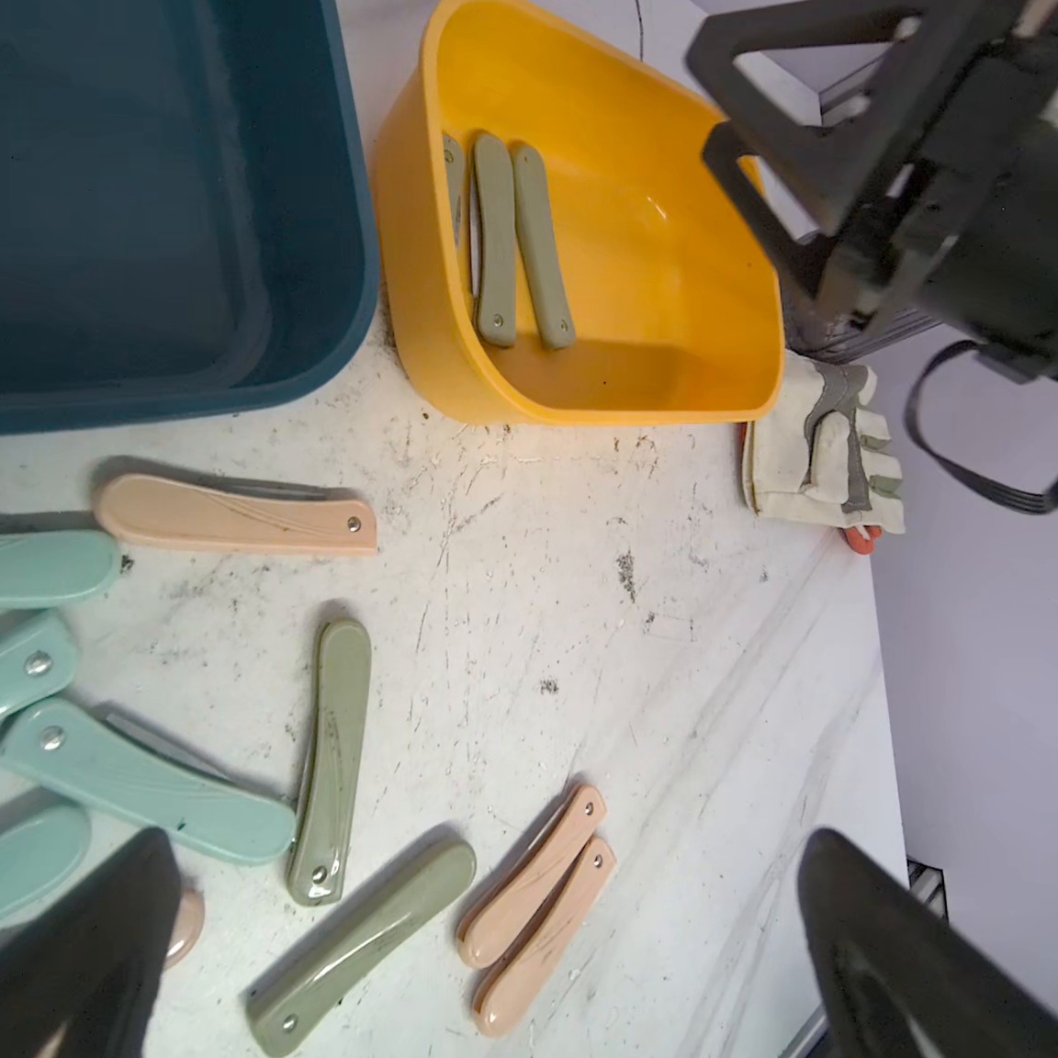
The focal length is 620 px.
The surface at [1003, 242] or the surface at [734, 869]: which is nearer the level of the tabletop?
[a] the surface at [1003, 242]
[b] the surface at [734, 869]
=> b
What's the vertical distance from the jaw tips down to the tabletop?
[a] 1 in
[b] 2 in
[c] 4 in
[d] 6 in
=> d
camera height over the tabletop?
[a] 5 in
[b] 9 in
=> b
